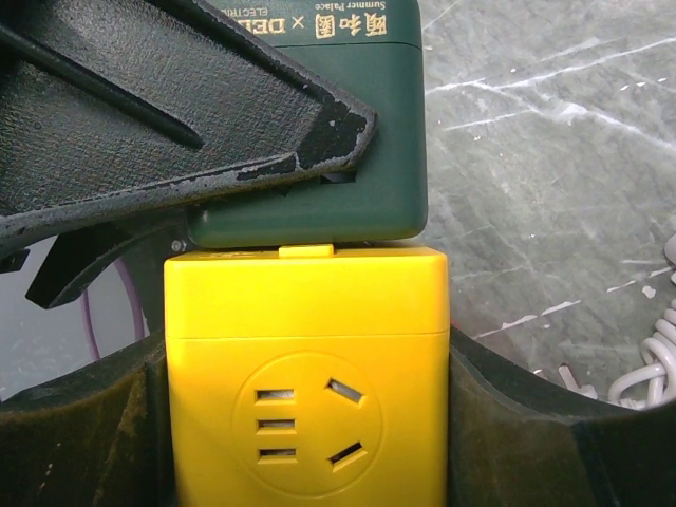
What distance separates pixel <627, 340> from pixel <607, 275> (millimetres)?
41
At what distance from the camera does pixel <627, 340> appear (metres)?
0.278
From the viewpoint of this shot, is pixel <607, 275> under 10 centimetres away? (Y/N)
N.
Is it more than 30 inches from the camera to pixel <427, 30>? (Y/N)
N.
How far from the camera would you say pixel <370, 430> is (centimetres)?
8.9
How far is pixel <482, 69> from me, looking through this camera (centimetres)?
31.5
